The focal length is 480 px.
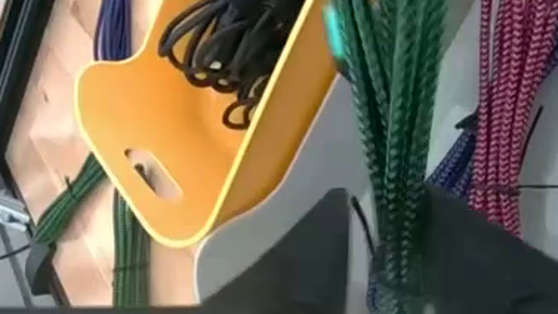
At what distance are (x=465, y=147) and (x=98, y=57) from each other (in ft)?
1.031

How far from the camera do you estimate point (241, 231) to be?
191mm

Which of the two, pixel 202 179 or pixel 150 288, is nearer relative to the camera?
pixel 202 179

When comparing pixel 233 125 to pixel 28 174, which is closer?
pixel 233 125

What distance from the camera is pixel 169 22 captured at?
255 millimetres

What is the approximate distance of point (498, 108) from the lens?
6.21 inches

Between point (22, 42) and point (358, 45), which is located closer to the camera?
point (358, 45)

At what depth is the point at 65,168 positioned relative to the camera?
1.527 feet

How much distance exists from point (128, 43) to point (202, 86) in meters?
0.138

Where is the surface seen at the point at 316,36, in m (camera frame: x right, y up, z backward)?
(0.013, 0.041, -0.162)

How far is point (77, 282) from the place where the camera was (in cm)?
43.6

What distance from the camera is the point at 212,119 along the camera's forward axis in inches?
11.70

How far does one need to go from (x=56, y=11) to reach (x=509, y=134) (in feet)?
1.579

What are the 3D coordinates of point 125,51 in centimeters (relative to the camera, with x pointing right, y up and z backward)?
(-12.0, 8.4, -39.2)

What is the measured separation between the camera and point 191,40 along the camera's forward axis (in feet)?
0.817

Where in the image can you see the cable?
(392, 48)

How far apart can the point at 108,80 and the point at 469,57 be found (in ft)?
0.629

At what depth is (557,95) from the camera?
6.45 inches
